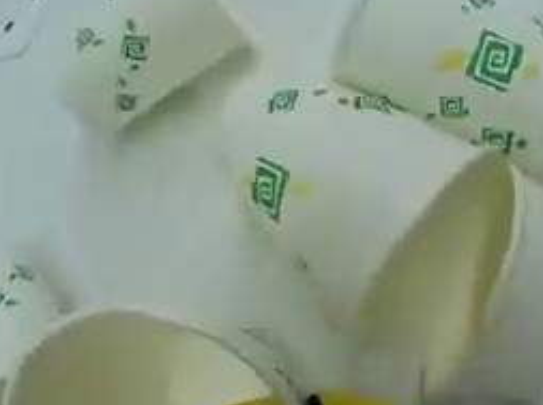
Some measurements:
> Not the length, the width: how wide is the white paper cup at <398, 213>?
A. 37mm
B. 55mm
B.
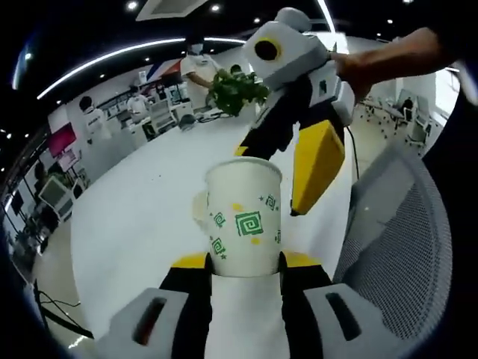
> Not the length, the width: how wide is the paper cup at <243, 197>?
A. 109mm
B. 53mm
B.
